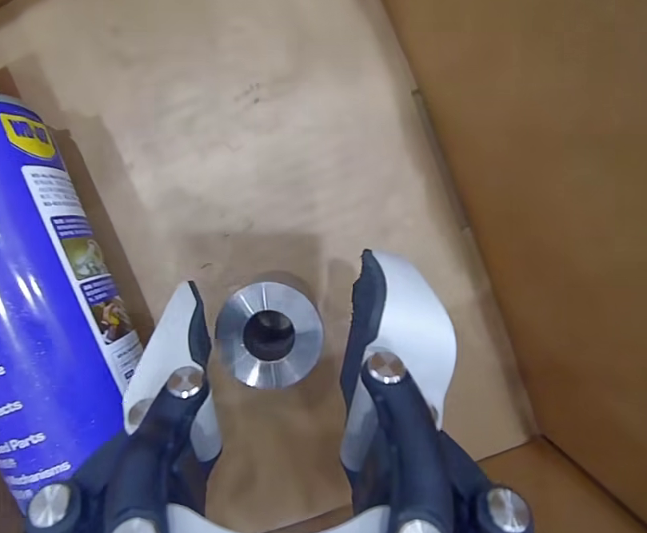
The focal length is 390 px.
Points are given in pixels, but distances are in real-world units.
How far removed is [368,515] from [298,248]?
12.3 centimetres

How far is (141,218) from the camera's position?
0.168 meters

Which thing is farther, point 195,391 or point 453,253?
point 453,253

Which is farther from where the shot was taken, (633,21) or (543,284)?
(543,284)

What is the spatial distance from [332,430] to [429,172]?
0.129 meters

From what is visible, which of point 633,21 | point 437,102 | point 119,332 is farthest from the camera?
point 437,102

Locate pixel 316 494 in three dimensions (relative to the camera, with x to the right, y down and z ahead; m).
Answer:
(-0.005, 0.116, 0.187)

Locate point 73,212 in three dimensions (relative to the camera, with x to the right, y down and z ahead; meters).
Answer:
(-0.095, -0.020, 0.137)

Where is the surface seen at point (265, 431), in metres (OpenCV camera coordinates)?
(-0.030, 0.081, 0.182)

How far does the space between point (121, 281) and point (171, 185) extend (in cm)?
5.0

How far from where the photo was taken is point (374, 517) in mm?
63

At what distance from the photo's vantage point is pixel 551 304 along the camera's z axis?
0.139m

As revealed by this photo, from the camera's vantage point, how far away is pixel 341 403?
0.182 meters

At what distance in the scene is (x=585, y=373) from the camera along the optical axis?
0.439ft

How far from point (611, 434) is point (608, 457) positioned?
0.014 meters

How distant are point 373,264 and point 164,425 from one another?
68 mm

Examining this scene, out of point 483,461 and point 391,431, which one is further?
point 483,461

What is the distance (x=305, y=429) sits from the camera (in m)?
0.183

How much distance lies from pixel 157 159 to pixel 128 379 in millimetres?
95

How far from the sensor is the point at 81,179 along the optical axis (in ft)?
0.539

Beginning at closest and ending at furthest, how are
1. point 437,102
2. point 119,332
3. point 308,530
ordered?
1. point 119,332
2. point 437,102
3. point 308,530

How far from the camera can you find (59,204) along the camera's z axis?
13.0cm

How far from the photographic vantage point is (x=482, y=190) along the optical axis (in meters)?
0.154
